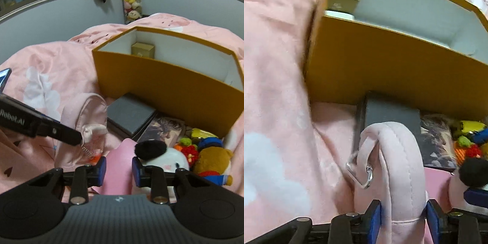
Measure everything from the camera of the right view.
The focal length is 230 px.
Q1. closest to cam between the pink pouch at (403, 167) and the orange box at (406, 76)?
A1. The pink pouch.

Q2. what depth is the metal clip at (360, 173) at
A2. About 6.5 inches.

Q3. How far is pixel (275, 128) from me, looking through this camera?
A3. About 7.0 inches.

Q4. Is pixel (383, 21) in excess of 9.7 inches from the lens? Yes or no?
A4. Yes.

Q5. What's the range from the camera to pixel (467, 20)?
A5. About 16.3 inches.

Q6. Order pixel (265, 103) and pixel (310, 135) by distance to the camera: which is closest?
A6. Pixel (265, 103).

Q7. Nearer to camera: pixel (446, 111), or pixel (471, 58)?
A7. Pixel (471, 58).

